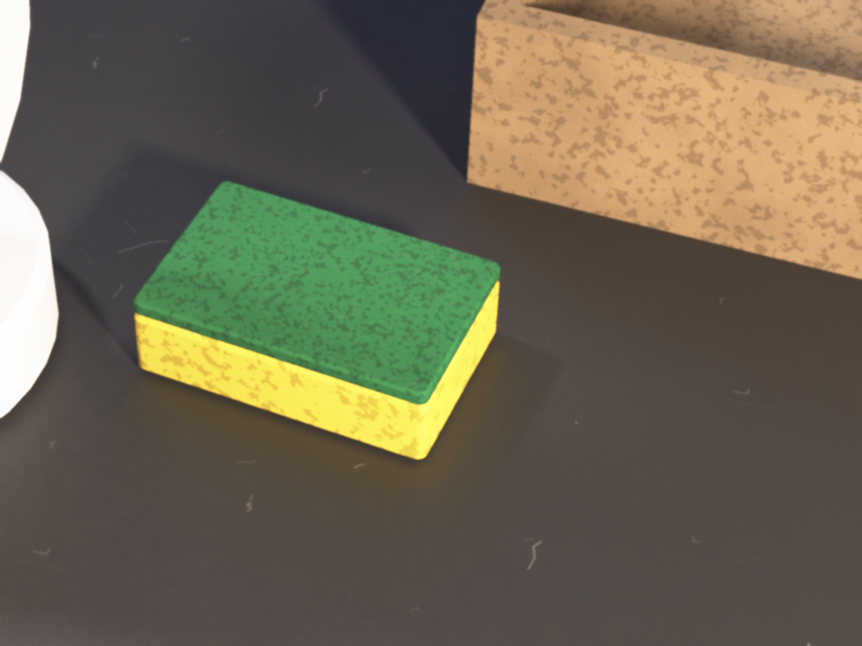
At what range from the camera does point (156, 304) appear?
65.3cm

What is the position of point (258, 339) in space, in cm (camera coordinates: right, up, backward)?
(-5.4, -0.5, -64.3)

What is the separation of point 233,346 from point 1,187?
10.4cm

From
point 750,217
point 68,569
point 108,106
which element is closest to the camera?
point 68,569

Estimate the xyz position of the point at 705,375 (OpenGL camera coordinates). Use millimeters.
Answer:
(92, -18, -683)

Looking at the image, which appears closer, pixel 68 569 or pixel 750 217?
pixel 68 569

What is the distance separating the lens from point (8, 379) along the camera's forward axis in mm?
649

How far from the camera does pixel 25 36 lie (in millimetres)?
633

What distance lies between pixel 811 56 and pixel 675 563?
0.875 feet

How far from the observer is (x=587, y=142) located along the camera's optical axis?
28.30 inches

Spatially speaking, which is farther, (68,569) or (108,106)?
(108,106)

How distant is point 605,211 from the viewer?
0.738m

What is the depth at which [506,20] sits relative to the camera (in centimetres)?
69.6

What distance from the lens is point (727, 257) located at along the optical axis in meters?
0.725

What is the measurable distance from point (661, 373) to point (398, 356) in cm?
9.8

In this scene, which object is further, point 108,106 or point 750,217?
point 108,106

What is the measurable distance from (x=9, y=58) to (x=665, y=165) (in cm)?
23.2

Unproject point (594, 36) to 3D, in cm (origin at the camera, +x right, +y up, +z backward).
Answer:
(5.6, 9.7, -69.1)

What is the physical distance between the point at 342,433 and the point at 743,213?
169 millimetres

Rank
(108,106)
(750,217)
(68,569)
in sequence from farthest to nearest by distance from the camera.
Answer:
(108,106)
(750,217)
(68,569)

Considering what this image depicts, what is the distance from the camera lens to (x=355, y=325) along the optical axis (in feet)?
2.129

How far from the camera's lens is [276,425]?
0.661m

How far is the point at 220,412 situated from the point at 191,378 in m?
0.015
